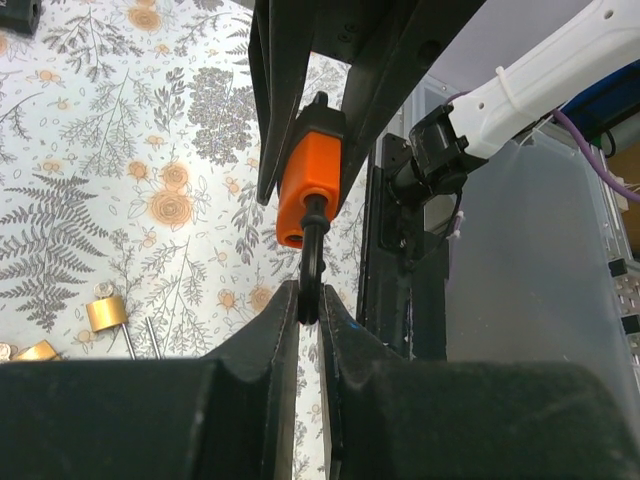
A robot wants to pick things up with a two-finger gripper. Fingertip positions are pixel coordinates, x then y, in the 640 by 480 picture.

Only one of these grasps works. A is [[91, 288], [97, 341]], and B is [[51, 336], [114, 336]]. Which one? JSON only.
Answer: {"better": "A", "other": "slips"}

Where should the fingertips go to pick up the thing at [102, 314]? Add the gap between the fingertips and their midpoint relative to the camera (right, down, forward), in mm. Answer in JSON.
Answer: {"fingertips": [[77, 333], [140, 318]], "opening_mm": 53, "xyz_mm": [-185, 75, 356]}

